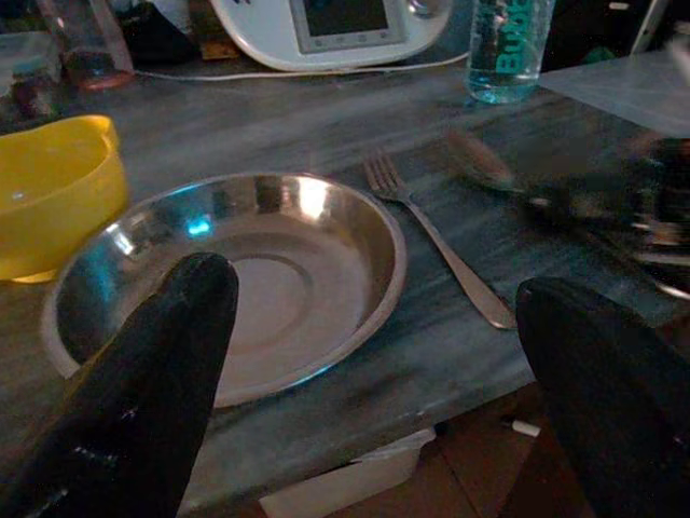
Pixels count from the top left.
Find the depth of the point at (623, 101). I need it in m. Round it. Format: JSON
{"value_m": 0.41}
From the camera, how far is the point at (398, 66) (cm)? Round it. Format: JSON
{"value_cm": 50}
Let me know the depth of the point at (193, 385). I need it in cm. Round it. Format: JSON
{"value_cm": 8}
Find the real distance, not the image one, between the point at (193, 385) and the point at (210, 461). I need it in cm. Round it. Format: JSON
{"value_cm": 10}
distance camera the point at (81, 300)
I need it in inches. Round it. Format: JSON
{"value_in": 8}
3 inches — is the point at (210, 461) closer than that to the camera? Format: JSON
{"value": false}
